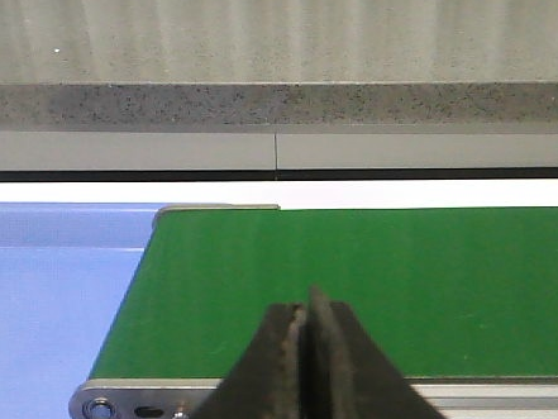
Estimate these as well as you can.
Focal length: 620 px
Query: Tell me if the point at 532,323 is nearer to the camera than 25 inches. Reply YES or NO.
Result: YES
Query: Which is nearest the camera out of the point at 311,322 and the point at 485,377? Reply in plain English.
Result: Of the point at 311,322 and the point at 485,377, the camera is closer to the point at 311,322.
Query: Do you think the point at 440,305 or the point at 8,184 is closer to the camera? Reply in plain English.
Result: Between the point at 8,184 and the point at 440,305, the nearer to the camera turns out to be the point at 440,305.
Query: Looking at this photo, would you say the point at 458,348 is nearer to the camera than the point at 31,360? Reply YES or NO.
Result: YES
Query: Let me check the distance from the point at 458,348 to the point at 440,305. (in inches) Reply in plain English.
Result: The vector from the point at 458,348 to the point at 440,305 has a length of 1.2 inches.
